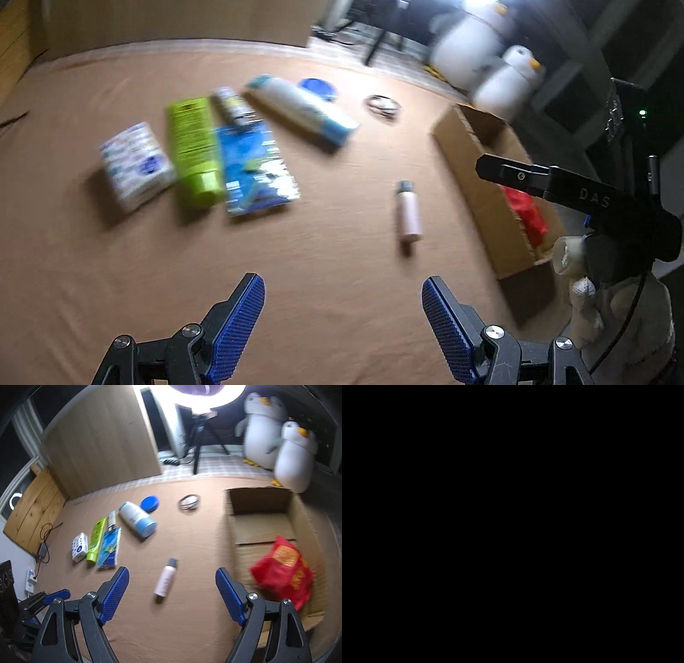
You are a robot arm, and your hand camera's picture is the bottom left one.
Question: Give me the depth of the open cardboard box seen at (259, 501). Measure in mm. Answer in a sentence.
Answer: Along the camera's viewing axis, the open cardboard box seen at (259, 501) is 225 mm out.

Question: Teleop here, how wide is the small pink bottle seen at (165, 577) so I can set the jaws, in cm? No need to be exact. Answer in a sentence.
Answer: The physical width of the small pink bottle seen at (165, 577) comes out to 2 cm.

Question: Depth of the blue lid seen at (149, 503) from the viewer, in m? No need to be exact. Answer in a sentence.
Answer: From the lens, the blue lid seen at (149, 503) is about 0.33 m away.

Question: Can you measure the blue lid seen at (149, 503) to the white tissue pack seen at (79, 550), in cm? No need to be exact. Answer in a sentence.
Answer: distance from the blue lid seen at (149, 503) to the white tissue pack seen at (79, 550) is roughly 23 cm

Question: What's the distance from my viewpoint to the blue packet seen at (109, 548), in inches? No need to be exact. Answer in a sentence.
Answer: The blue packet seen at (109, 548) has a depth from the camera of 12 in.

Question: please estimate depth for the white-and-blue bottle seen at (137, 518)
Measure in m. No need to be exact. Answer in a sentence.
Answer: From where the picture was taken, the white-and-blue bottle seen at (137, 518) is about 0.29 m away.

